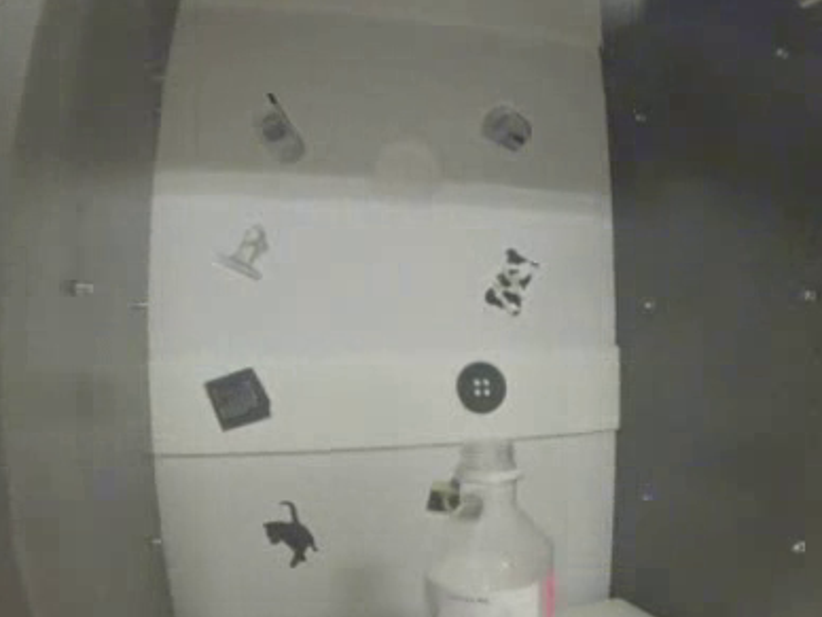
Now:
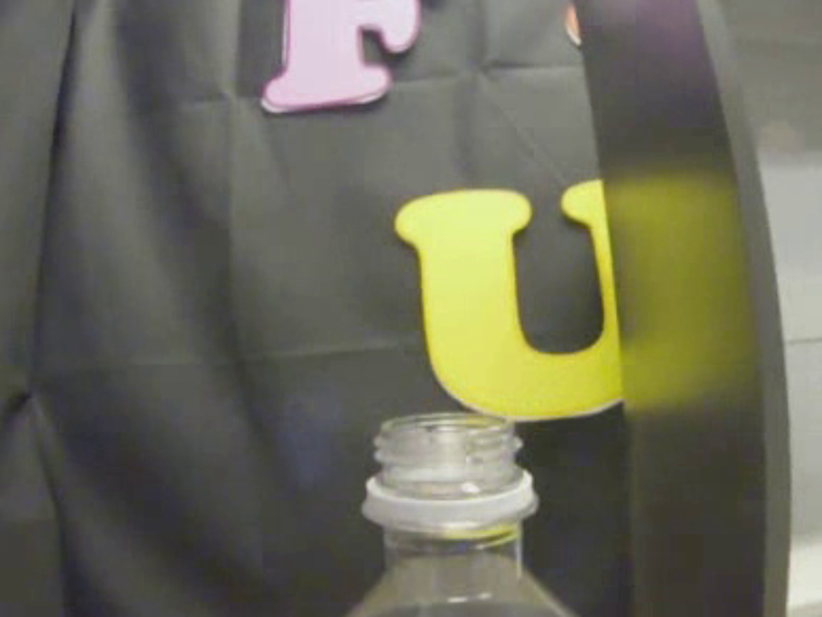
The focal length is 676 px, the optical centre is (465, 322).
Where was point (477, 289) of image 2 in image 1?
hidden
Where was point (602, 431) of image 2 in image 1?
hidden
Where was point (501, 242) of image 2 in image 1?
hidden
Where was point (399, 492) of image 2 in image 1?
moved
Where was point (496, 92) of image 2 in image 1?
hidden
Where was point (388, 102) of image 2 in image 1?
out of view
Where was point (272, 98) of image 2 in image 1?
out of view
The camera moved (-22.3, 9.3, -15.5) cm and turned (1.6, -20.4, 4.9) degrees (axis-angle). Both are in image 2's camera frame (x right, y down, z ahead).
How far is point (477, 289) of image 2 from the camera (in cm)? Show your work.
Same point in image 1: hidden, so can't triangulate
Depth ≈ 80.1 cm
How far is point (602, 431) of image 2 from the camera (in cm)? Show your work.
Same point in image 1: hidden, so can't triangulate
Depth ≈ 77.4 cm
